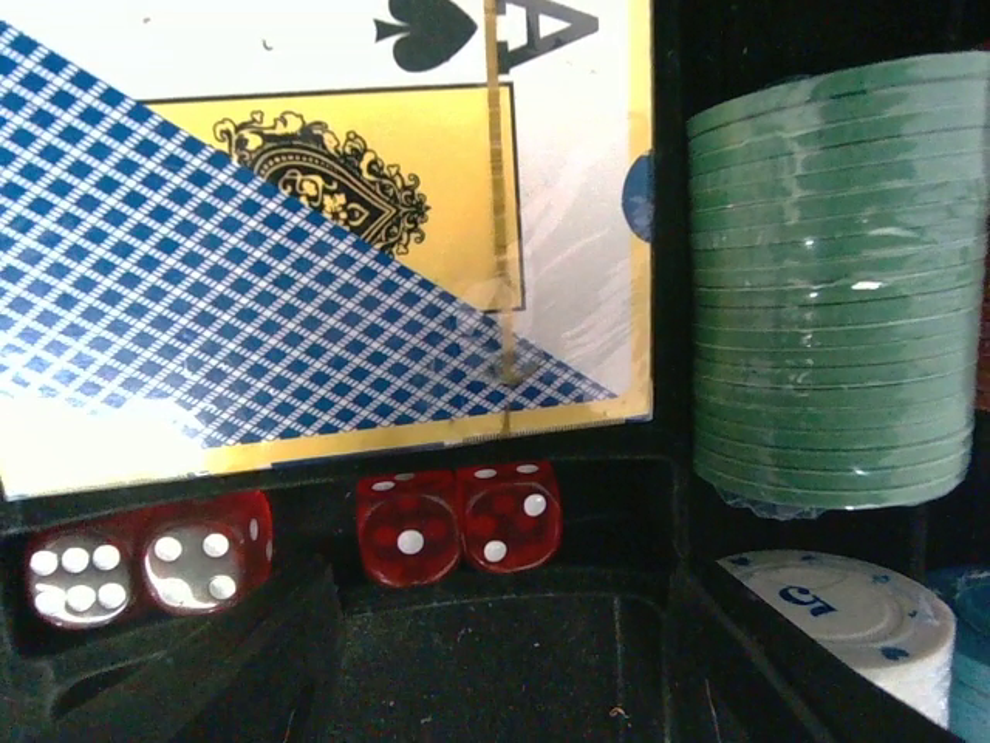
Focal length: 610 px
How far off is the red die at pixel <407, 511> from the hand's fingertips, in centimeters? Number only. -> 1.9
